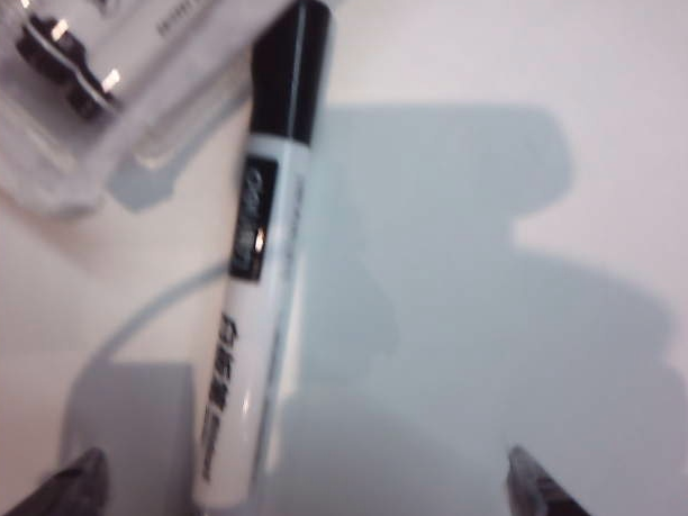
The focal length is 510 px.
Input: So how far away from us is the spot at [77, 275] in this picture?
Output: ~13.5 cm
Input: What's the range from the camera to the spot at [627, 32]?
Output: ~12.8 cm
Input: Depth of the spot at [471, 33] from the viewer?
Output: ~12.9 cm
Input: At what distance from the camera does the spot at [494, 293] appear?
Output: ~13.4 cm
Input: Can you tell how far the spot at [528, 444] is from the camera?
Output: ~13.8 cm
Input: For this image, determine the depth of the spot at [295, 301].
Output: ~13.5 cm
